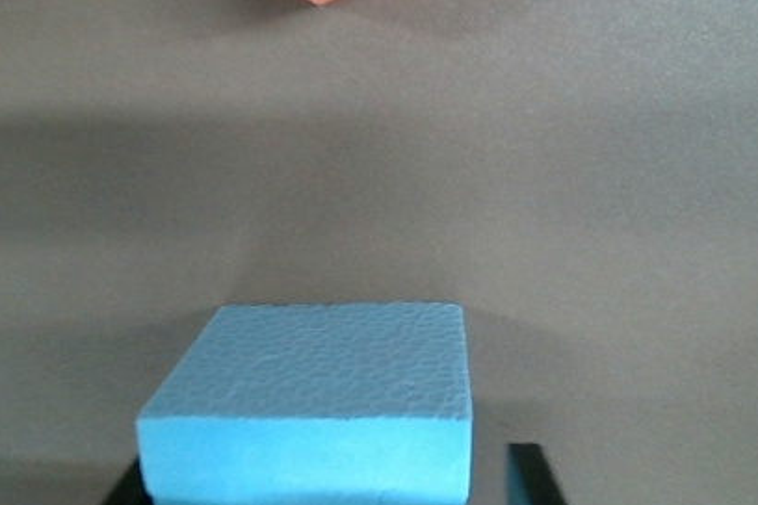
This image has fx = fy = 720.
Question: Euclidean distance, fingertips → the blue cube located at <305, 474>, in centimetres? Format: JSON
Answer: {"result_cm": 5}

